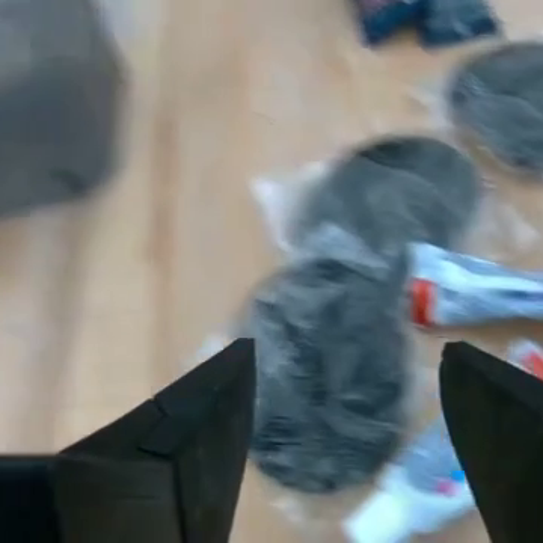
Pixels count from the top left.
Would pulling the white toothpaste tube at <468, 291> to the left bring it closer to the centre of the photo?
Yes
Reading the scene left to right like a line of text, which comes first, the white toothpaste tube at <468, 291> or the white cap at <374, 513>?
The white cap
